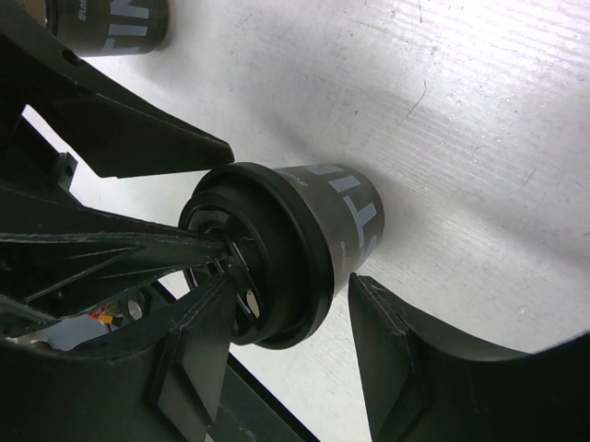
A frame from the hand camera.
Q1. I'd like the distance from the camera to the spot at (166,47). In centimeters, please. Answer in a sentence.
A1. The spot at (166,47) has a depth from the camera of 30.4 cm.

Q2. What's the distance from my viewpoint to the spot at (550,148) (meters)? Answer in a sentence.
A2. Looking through the camera, the spot at (550,148) is about 0.167 m away.

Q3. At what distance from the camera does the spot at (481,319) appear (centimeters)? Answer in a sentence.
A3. From where the picture was taken, the spot at (481,319) is about 20.7 cm away.

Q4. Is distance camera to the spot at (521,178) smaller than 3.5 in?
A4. no

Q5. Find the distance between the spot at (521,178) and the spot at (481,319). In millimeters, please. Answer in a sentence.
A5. The estimated distance from the spot at (481,319) to the spot at (521,178) is 83 mm.

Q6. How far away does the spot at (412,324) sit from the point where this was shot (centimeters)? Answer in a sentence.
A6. From the viewpoint of this photo, the spot at (412,324) is 8.7 cm away.

